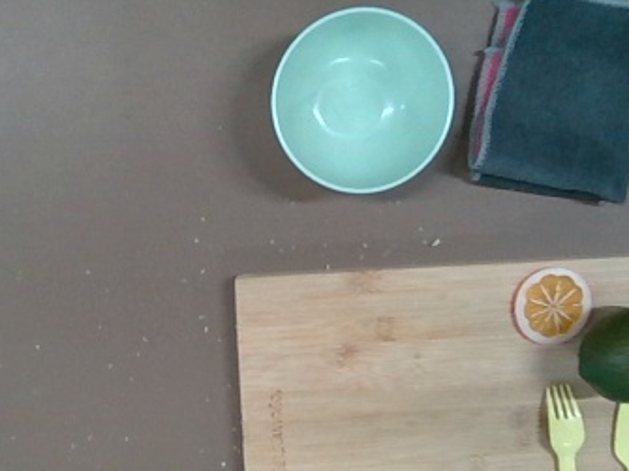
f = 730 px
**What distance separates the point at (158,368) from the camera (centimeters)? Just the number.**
54.8

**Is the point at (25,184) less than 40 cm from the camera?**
no

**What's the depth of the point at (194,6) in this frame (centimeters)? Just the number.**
52.1

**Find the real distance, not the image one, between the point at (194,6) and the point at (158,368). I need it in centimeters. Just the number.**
27.0

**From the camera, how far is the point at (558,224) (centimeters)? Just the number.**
56.9

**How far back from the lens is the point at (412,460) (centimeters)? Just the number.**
56.3

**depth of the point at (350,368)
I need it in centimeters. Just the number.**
54.9

